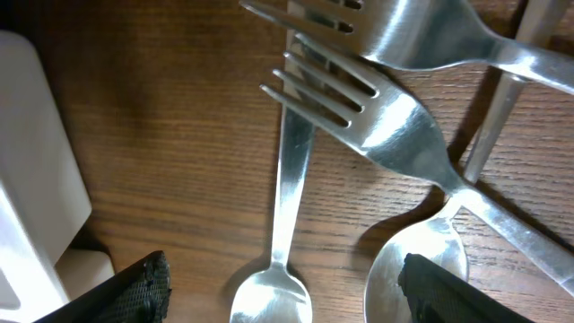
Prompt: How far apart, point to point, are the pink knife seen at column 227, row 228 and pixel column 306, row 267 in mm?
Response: Pink knife not found

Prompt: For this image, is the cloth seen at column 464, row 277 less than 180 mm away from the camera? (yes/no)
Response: No cloth visible

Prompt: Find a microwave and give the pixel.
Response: No microwave visible

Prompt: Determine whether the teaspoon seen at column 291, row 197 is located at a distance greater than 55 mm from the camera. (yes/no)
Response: Yes

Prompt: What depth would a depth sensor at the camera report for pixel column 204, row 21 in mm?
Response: ~97 mm

